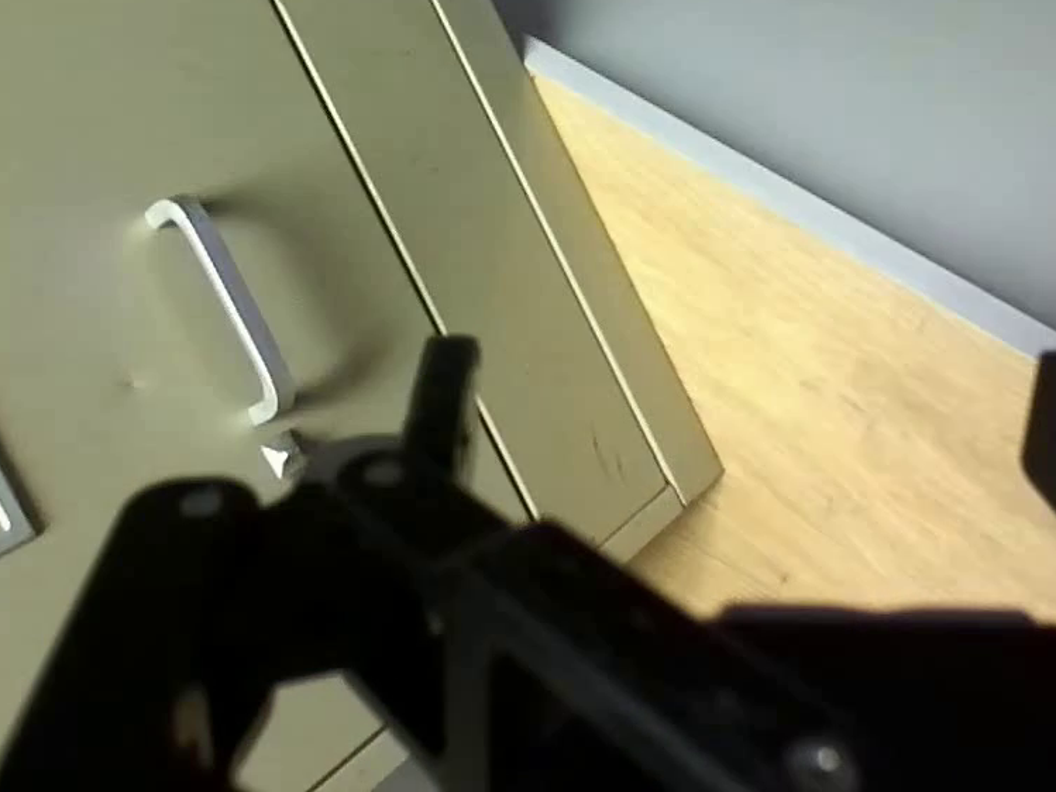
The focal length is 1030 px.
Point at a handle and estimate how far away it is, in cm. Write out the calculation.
Position in the image: (181, 212)
Edge pixels: (168, 198), (279, 414)
Size in pixels = sqrt((279 - 168)^2 + (414 - 198)^2) = 243 px
Actual size ≈ 9.3 cm
Depth = focal length * actual size / size in pixels = 1030 * 9.3 / 243 = 39.4 cm
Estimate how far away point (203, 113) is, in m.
0.439
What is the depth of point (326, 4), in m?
0.489
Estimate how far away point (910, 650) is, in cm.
9.2
